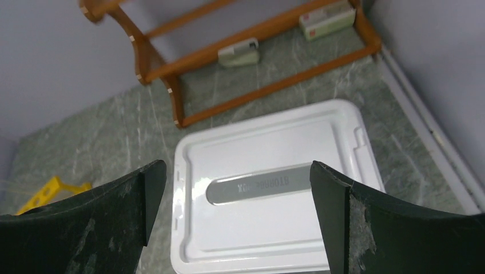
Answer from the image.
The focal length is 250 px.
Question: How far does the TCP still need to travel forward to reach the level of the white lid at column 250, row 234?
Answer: Close to 26 mm.

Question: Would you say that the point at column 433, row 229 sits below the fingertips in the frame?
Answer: Yes.

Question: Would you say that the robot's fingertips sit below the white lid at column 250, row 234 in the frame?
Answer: No.

